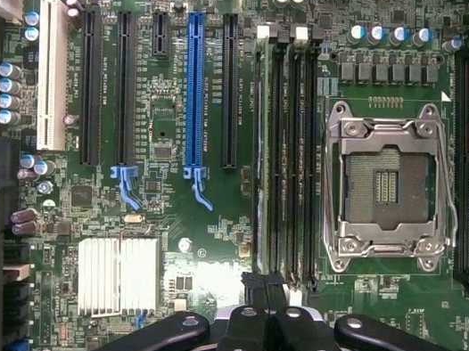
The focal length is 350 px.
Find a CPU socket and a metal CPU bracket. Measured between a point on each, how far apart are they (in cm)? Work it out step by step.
CPU socket: pixel (388, 208), depth ≈ 21.3 cm
Metal CPU bracket: pixel (360, 136), depth ≈ 21.3 cm
Difference across the image ≈ 4.7 cm
Depth difference = 21.3 − 21.3 = 0.0 cm
Total distance = √(difference across the image² + depth difference²) = √(4.7² + 0.0²) = 4.7 cm
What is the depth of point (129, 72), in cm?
20.8
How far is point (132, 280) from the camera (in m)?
0.201
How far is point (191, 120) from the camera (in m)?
0.204
